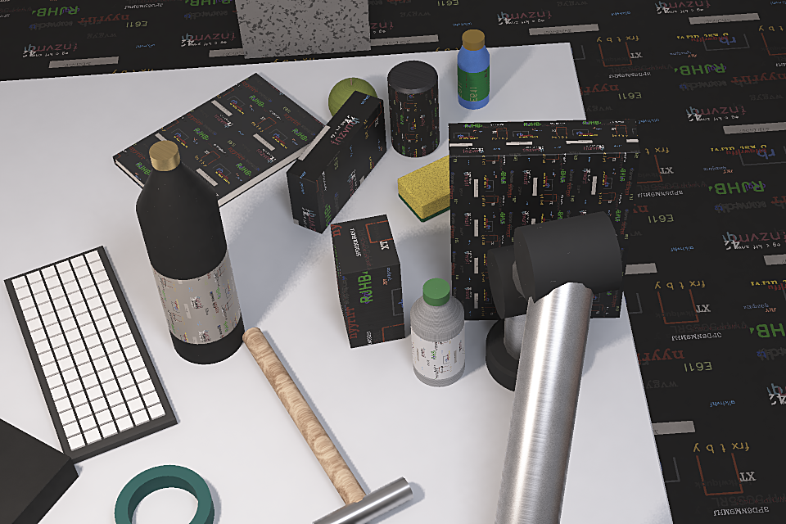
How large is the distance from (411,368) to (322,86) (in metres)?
0.53

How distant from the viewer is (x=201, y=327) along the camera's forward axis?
1528mm

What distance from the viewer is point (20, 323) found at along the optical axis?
1619 mm

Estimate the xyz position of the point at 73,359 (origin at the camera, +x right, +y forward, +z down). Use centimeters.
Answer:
(-38.1, 157.8, 11.7)

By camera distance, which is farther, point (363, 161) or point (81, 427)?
point (363, 161)

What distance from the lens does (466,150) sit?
1.41 meters

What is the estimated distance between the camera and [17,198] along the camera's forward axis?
1.78m

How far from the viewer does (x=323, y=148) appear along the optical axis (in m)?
1.68

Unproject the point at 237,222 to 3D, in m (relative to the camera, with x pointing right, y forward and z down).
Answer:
(-0.203, 1.734, -0.052)

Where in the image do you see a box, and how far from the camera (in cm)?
(368,280), 150.1 cm

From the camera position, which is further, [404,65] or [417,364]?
[404,65]

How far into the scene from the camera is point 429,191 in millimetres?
1707

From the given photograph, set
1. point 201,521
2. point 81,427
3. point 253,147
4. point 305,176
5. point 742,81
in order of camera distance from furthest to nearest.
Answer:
point 742,81 → point 253,147 → point 305,176 → point 81,427 → point 201,521

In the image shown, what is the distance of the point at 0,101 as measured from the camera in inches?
75.50

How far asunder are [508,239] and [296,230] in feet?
1.12

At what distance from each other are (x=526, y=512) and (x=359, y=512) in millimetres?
248

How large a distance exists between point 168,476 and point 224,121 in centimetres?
58.1

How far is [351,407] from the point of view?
1.53 m

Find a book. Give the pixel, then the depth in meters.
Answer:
[232,138], 1.819 meters
